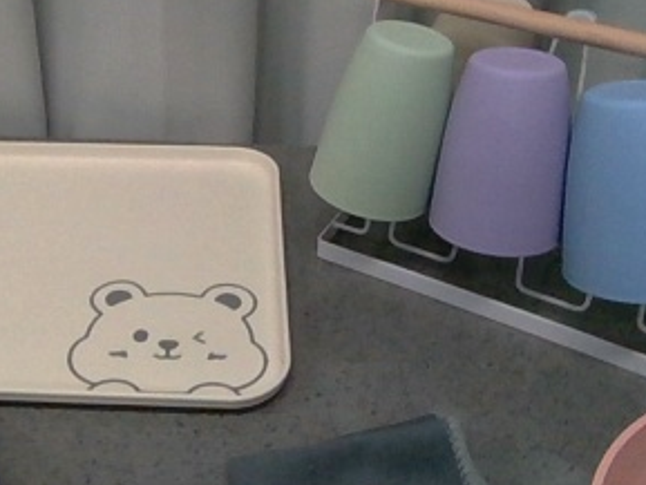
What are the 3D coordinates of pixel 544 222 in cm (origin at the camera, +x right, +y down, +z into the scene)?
(12.2, -1.2, 52.2)

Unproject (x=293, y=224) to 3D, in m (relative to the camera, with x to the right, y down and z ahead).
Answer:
(-0.022, -0.013, 0.640)

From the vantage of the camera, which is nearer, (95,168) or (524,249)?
(524,249)

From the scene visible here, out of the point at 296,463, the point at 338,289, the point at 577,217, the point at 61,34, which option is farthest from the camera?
the point at 61,34

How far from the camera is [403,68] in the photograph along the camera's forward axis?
512 mm

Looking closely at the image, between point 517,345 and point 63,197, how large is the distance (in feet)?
1.088

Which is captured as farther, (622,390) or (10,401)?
(622,390)

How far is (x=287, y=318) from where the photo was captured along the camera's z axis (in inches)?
21.52

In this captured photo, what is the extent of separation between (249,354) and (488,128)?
0.186 m

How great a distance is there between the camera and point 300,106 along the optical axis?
735 millimetres

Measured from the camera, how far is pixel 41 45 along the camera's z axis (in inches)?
27.19

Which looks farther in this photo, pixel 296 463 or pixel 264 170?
pixel 264 170

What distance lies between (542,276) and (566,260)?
2.56 inches

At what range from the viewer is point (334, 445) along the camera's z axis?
1.495ft

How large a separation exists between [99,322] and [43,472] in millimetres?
115

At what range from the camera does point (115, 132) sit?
72.2 centimetres

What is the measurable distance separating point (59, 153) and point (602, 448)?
439 mm

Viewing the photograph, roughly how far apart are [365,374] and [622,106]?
0.656 feet

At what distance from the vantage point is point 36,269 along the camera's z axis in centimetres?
57.4

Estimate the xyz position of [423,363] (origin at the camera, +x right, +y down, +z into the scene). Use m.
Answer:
(0.056, 0.069, 0.536)

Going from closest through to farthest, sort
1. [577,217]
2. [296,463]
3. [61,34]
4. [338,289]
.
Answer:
[296,463], [577,217], [338,289], [61,34]

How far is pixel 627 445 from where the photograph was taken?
0.362 m

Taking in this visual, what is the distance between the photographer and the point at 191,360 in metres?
0.516
